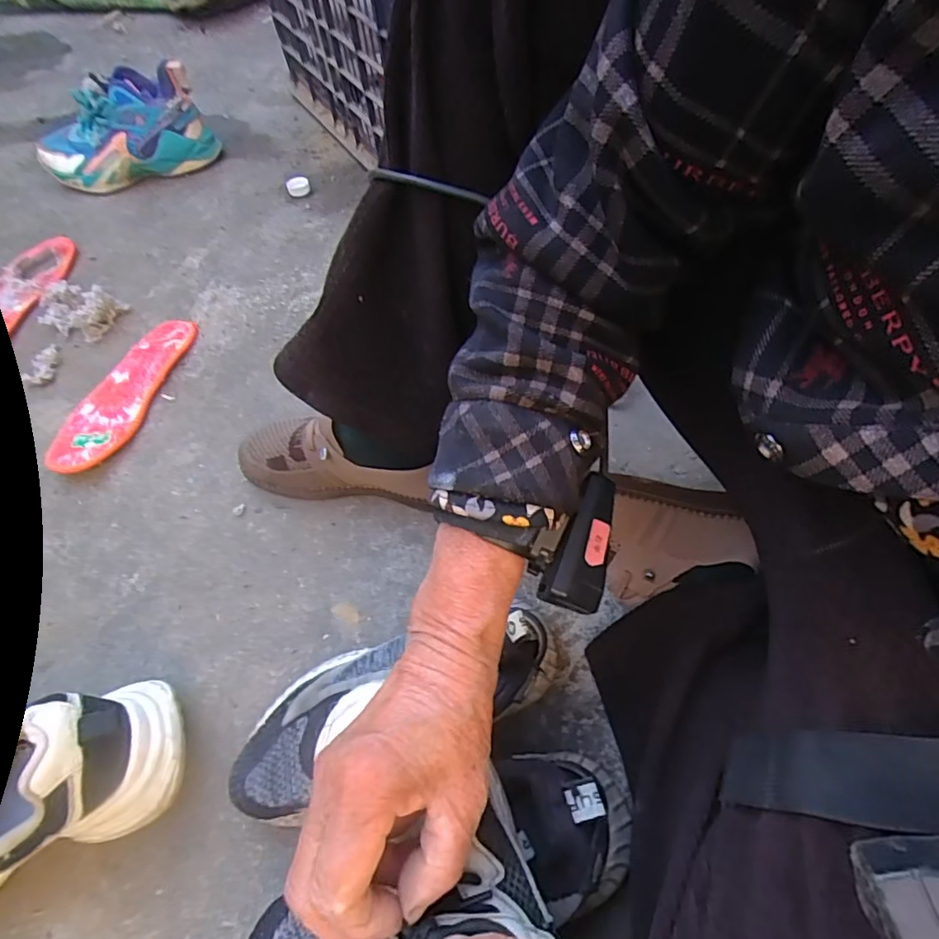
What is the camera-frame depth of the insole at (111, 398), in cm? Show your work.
Opposite edges: (196, 324), (56, 473)
Real span across the view ≈ 21.3 cm
Span in pixels = √((196 − 56)² + (473 − 324)²) = 204 px
Focal length ≈ 560 px
Distance from the camera = focal length × real span ÷ span in pixels = 560 × 21.3 ÷ 204 = 58.5 cm
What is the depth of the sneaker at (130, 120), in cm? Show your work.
Opposite edges: (37, 156), (201, 114)
Real span across the view ≈ 23.4 cm
Span in pixels = √((201 − 37)² + (156 − 114)²) = 169 px
Distance from the camera = focal length × real span ÷ span in pixels = 560 × 23.4 ÷ 169 = 77.5 cm
